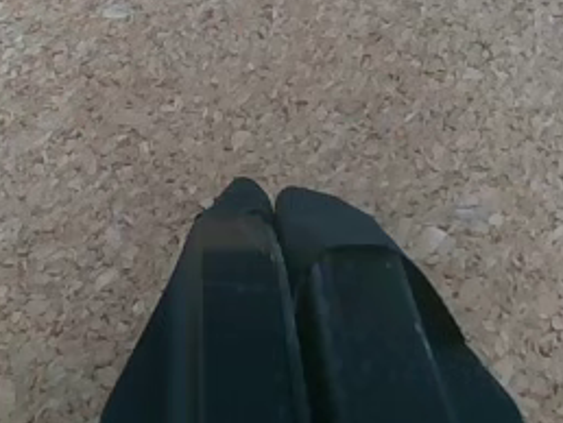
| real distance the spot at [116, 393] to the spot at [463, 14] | 81 mm. |
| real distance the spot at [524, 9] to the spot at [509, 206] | 37 mm. |
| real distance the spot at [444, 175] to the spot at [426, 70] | 18 mm. |
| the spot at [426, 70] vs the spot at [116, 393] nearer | The spot at [116, 393]. |
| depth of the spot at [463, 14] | 131 mm. |
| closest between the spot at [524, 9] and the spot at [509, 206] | The spot at [509, 206]. |
